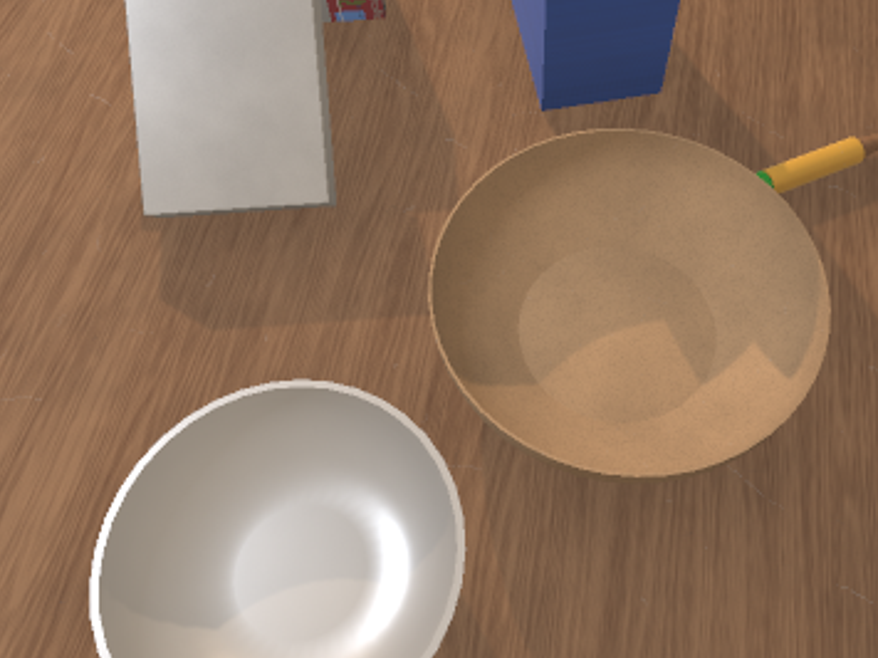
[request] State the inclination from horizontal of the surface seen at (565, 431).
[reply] 29°
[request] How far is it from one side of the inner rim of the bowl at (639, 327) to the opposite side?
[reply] 6.3 inches
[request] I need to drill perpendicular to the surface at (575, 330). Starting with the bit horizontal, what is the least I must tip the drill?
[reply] 90°
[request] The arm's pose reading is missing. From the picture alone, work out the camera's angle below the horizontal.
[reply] 62°
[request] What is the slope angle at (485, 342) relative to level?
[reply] 31°
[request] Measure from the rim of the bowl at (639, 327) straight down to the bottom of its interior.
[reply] 1.7 inches
